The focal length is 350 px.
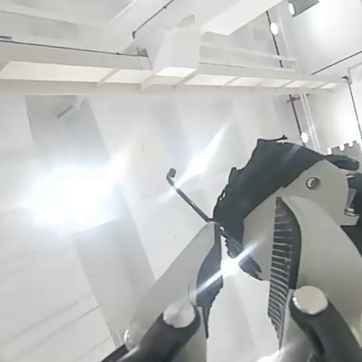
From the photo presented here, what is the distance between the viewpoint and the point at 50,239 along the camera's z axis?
4.56 metres

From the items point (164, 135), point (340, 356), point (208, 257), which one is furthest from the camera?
point (164, 135)

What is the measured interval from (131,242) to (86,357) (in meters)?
1.65

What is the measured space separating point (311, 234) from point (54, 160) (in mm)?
5049

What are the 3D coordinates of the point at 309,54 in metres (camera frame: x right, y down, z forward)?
(2.709, -2.608, 7.077)

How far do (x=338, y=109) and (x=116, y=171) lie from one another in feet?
15.69

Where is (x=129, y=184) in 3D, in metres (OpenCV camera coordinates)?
(-0.713, 0.100, 5.313)

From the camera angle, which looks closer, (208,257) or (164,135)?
(208,257)

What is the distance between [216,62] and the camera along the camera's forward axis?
249.02 inches

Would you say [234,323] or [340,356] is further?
[234,323]

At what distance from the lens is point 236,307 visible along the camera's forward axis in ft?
16.07

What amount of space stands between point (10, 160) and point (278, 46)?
5541 millimetres

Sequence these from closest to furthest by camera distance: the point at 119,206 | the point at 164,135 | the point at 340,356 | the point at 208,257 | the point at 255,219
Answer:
the point at 340,356 < the point at 208,257 < the point at 255,219 < the point at 119,206 < the point at 164,135

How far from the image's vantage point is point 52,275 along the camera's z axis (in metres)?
4.51

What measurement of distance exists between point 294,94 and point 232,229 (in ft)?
26.48

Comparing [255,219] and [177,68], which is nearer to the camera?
[255,219]

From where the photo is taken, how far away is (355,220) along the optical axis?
0.424 feet

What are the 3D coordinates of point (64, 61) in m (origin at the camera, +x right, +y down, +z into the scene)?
(-1.313, -1.362, 4.548)

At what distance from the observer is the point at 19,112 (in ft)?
15.11

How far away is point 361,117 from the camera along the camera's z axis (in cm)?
665.7

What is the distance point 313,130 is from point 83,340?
5.96m

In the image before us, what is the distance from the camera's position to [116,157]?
5.31 m

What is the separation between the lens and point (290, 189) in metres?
0.13
